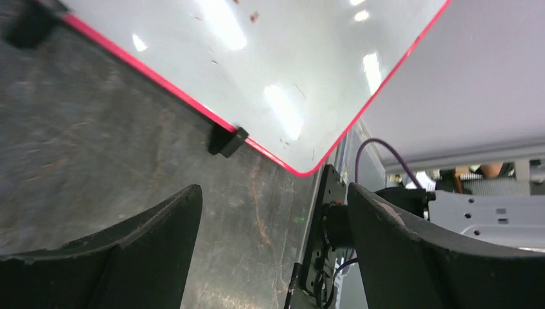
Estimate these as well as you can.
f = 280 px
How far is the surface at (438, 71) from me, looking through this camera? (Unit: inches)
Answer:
approx. 20.1 in
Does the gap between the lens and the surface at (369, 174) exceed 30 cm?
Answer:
yes
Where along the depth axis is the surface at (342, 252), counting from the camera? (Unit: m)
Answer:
approx. 0.437 m
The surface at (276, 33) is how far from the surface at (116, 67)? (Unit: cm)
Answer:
approx. 13.1 cm
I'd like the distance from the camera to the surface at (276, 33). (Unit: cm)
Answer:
approx. 24.0 cm
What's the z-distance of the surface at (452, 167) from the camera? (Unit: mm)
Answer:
approx. 643 mm
